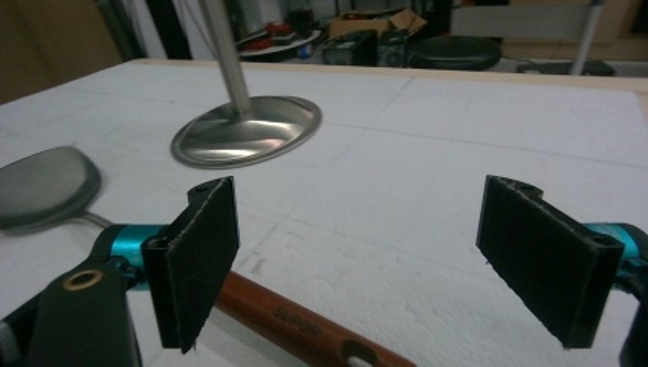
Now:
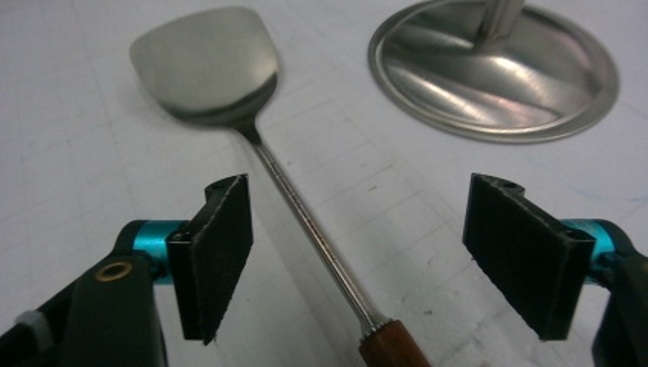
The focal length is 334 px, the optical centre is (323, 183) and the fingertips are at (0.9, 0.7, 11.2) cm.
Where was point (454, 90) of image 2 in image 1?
[228, 146]
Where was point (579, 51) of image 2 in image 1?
[295, 105]
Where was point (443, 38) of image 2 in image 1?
[212, 122]
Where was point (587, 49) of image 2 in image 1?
[299, 103]
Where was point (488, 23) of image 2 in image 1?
[236, 107]
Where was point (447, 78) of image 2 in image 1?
[222, 141]
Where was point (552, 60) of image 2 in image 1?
[282, 112]
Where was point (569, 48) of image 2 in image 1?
[290, 105]
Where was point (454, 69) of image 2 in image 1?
[225, 135]
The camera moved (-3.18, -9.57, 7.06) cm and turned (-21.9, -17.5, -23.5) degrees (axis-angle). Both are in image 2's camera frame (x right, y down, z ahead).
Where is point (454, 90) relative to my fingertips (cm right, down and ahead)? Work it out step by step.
Same point in image 1: (228, 146)
Lens distortion: small
Corrected for the turn = (228, 146) rotated by (21.9, 17.5, 23.5) degrees = (378, -9)
Shift in y = -9 − 90 = -99 px
Pixels from centre = -9 − 183 = -192 px
Depth = (focal length × move down − pixels from centre × move ahead) / shift = (334 × (-9.57) − (-192) × 7.06) / (-99) = (-3196.38 − (-1355.52)) / (-99) = -1840.86 / (-99) = 18.6 cm
Right of the camera = (x − centre x) × depth / focal length = (454 − 323) × 18.6 / 334 = 7.3 cm
Down from the camera = (y − centre y) × depth / focal length = (90 − 183) × 18.6 / 334 = -5.2 cm
From the fingertips = (right, down, depth) − fingertips = (7.3, -5.2, 18.6) − (0.9, 0.7, 11.2) = (6.4, -5.9, 7.4) cm
Would the fingertips close on that exact spot? no
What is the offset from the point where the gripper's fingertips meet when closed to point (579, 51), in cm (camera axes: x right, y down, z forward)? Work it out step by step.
Same point in image 1: (295, 105)
Lens distortion: small
Corrected for the turn = (295, 105) rotated by (21.9, 17.5, 23.5) degrees = (474, -38)
Shift in x = 474 − 579 = -105 px
Pixels from centre = 474 − 323 = 151 px
Depth = (focal length × move right − pixels from centre × move ahead) / shift = (334 × (-3.18) − 151 × 7.06) / (-105) = (-1062.12 − 1066.06) / (-105) = -2128.18 / (-105) = 20.3 cm
Right of the camera ≈ 15.8 cm
Down from the camera ≈ -8.1 cm
From the fingertips = (right, down, depth) − fingertips = (15.8, -8.1, 20.3) − (0.9, 0.7, 11.2) = (14.9, -8.8, 9.1) cm
Would the fingertips close on that exact spot? no
